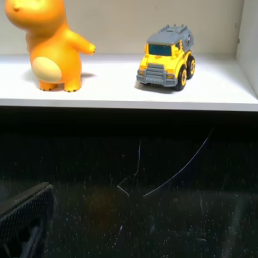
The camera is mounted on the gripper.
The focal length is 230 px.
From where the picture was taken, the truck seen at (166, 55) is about 290 mm away.
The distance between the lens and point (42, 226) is 95 mm.
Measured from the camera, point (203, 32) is 424 mm away.
